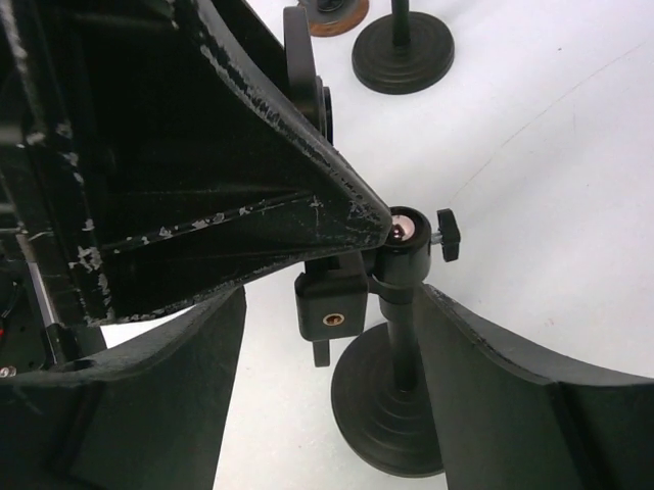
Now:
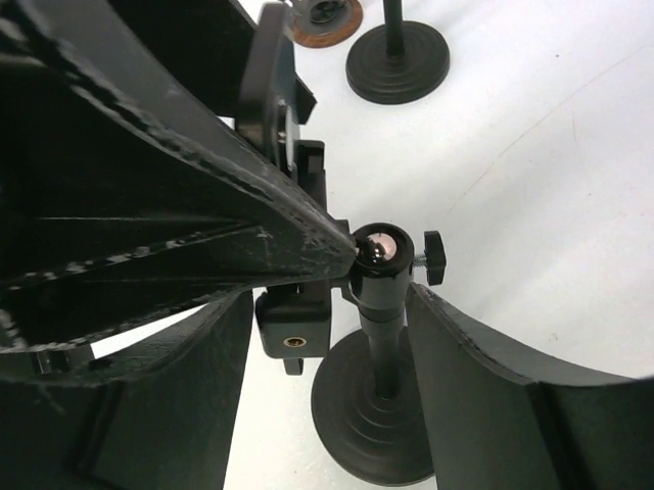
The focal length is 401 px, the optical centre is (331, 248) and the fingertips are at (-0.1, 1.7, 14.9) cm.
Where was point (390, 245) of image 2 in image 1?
[409, 226]
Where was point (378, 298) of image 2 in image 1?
[399, 277]
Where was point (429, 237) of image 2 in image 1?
[443, 215]
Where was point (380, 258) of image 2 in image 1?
[400, 239]
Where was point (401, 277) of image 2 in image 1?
[420, 254]
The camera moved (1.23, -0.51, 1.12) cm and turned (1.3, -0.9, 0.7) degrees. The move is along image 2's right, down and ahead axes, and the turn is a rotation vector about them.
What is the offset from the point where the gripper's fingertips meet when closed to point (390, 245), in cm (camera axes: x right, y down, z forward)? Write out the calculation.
In image 1: (409, 226)
Lens distortion: small
Corrected for the turn = (409, 226) rotated by (-1.3, 0.9, -0.7) degrees = (415, 234)
Parallax in x = 415 - 390 = 25 px
Pixels from centre = 415 - 331 = 84 px
Depth = (focal length * move right - pixels from centre * move ahead) / parallax = (401 * 1.23 - 84 * 1.12) / 25 = (493.23 - 94.08) / 25 = 399.15 / 25 = 16.0 cm
Right of the camera = (x - centre x) * depth / focal length = (390 - 331) * 16.0 / 401 = 2.4 cm
Down from the camera = (y - centre y) * depth / focal length = (245 - 248) * 16.0 / 401 = -0.1 cm
From the fingertips = (right, down, depth) - fingertips = (2.4, -0.1, 16.0) - (-0.1, 1.7, 14.9) = (2.5, -1.8, 1.1) cm
Would closing now pinch that exact spot? no
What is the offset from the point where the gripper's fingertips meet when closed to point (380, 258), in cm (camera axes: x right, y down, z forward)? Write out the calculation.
In image 1: (400, 239)
Lens distortion: small
Corrected for the turn = (400, 239) rotated by (-1.3, 0.9, -0.7) degrees = (406, 247)
Parallax in x = 406 - 380 = 26 px
Pixels from centre = 406 - 331 = 75 px
Depth = (focal length * move right - pixels from centre * move ahead) / parallax = (401 * 1.23 - 75 * 1.12) / 26 = (493.23 - 84) / 26 = 409.23 / 26 = 15.7 cm
Right of the camera = (x - centre x) * depth / focal length = (380 - 331) * 15.7 / 401 = 1.9 cm
Down from the camera = (y - centre y) * depth / focal length = (258 - 248) * 15.7 / 401 = 0.4 cm
From the fingertips = (right, down, depth) - fingertips = (1.9, 0.4, 15.7) - (-0.1, 1.7, 14.9) = (2.0, -1.3, 0.8) cm
Would closing now pinch that exact spot? maybe
